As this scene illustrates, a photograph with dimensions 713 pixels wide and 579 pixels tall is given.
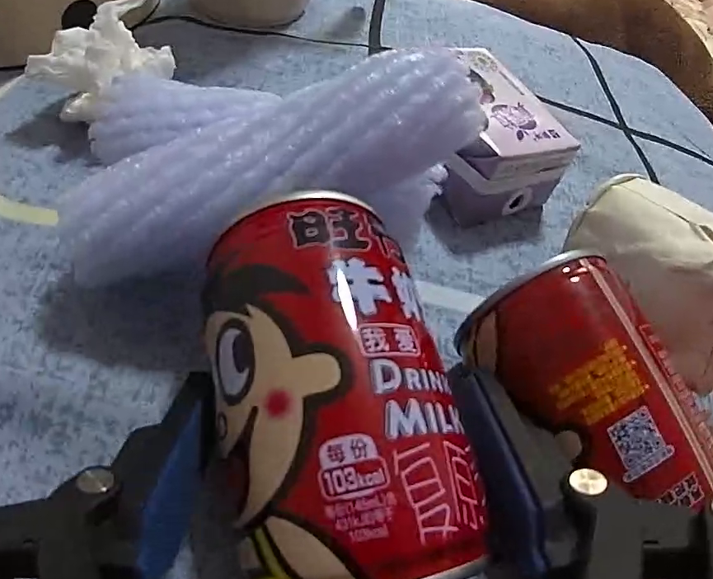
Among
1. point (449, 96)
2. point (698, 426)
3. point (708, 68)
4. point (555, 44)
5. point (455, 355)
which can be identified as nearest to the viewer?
point (698, 426)

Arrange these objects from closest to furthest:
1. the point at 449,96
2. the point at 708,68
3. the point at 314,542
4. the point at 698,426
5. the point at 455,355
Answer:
1. the point at 314,542
2. the point at 698,426
3. the point at 449,96
4. the point at 455,355
5. the point at 708,68

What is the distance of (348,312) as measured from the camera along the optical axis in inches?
3.69

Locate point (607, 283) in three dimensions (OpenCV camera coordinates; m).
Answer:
(0.063, -0.001, 0.116)

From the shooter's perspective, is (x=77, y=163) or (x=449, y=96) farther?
(x=77, y=163)

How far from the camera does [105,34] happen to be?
0.517 feet

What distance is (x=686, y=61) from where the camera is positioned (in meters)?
0.47

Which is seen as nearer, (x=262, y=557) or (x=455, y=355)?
(x=262, y=557)

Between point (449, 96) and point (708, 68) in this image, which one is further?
point (708, 68)

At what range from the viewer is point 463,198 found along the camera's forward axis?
0.18 meters

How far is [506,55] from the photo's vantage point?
0.28 metres

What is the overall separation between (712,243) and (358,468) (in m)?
0.12

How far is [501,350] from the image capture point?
118 mm

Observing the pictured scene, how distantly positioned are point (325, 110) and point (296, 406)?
7.5cm

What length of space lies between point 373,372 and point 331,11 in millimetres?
261

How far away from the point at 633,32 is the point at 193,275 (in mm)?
563

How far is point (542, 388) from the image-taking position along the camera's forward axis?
4.30 inches

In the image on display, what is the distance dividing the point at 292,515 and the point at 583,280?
0.09 meters

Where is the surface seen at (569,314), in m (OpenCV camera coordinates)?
(0.050, 0.006, 0.111)

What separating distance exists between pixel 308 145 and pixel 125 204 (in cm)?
4.8

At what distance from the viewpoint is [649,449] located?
93 mm

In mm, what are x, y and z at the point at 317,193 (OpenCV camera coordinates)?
(-8, -20, 107)

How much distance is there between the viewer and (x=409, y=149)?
0.399 feet
